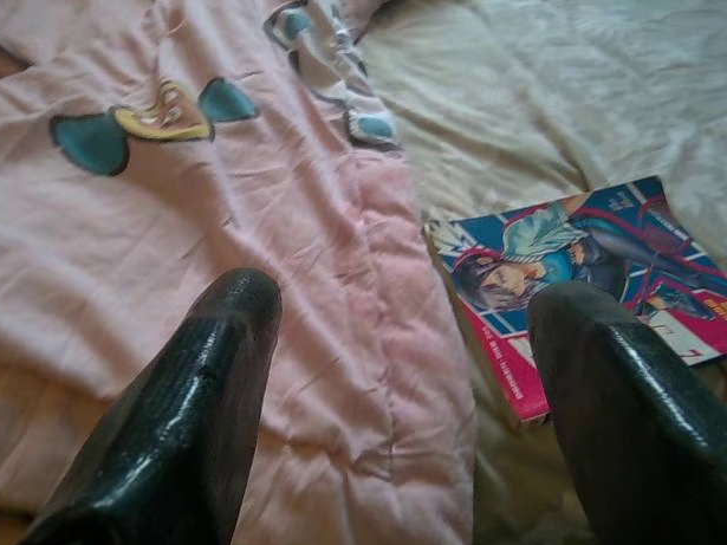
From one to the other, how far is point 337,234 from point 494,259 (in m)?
0.108

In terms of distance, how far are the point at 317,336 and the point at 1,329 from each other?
140mm

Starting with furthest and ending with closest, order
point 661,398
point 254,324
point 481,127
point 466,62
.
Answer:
point 466,62 > point 481,127 > point 254,324 > point 661,398

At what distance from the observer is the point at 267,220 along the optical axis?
305mm

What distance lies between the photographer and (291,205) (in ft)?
1.041

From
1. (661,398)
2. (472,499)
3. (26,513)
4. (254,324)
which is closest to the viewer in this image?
(661,398)

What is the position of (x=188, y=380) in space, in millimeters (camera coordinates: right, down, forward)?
(-23, 14, 63)

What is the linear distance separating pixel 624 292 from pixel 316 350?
213 mm

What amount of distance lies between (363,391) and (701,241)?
12.36 inches

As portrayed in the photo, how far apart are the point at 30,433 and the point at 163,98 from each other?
0.749ft

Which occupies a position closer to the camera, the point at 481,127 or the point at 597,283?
the point at 597,283

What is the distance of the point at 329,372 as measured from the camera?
25.3cm

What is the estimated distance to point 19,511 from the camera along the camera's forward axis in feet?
0.639

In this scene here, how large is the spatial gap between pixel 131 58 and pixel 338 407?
306 millimetres

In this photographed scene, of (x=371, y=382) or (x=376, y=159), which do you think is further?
(x=376, y=159)

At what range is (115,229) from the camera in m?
0.266

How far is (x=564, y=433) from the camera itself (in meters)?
0.087

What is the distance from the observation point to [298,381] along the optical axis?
0.814 ft

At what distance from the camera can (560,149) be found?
0.432 metres

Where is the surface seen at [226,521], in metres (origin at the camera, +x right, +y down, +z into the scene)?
(-0.021, 0.037, 0.071)

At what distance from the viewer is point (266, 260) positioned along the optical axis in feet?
0.921

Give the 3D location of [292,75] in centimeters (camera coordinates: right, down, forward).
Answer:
(-5.8, -16.1, 39.0)

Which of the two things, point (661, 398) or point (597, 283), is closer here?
point (661, 398)
